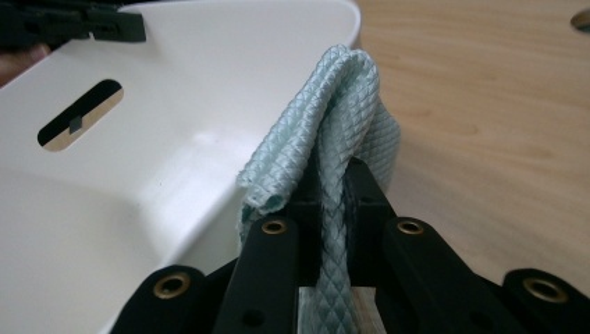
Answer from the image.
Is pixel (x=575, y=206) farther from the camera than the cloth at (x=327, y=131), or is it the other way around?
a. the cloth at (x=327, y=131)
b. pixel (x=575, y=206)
b
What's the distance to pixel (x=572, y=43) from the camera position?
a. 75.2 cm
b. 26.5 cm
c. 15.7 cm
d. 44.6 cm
b
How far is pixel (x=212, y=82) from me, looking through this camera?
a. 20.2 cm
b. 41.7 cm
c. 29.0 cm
c
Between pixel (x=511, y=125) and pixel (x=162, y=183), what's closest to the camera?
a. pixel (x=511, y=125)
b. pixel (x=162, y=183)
a
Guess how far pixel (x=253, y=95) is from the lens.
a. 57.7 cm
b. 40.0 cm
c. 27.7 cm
c
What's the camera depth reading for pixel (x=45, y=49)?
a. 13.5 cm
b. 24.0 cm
b
